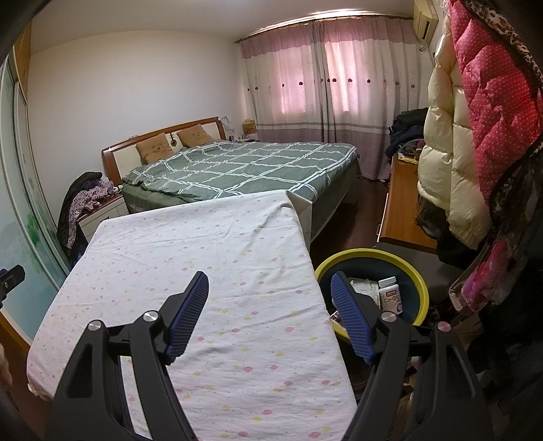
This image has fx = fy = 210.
Prompt: I wonder if pixel (373, 65) is further away from the camera than pixel (295, 137).
A. Yes B. No
Response: B

Prompt: Which has the larger distance to the camera, pixel (279, 156) or pixel (292, 144)?
A. pixel (292, 144) B. pixel (279, 156)
Response: A

Prompt: Tell me: pixel (272, 55) or pixel (246, 276), which is nearer the camera?
A. pixel (246, 276) B. pixel (272, 55)
Response: A

Prompt: Is pixel (268, 115) nearer than 1 meter to the camera or not?
A. No B. Yes
Response: A

